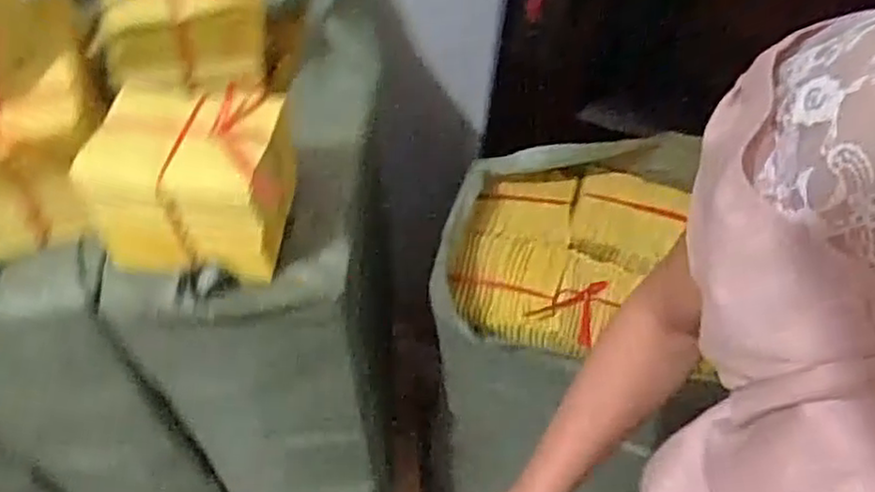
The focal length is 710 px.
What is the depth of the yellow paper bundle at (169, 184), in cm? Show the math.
Endpoints: (70, 178), (296, 178)
Actual span ≈ 20.9 cm
Apparent span = 296 − 70 = 226 px
Distance from the camera = focal length × actual span ÷ apparent span = 710 × 20.9 ÷ 226 = 65.7 cm
